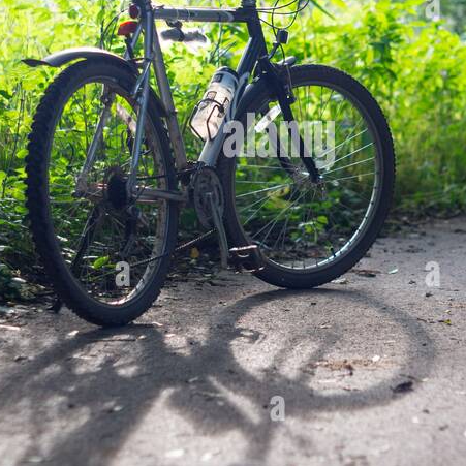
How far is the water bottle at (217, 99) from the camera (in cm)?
526.6
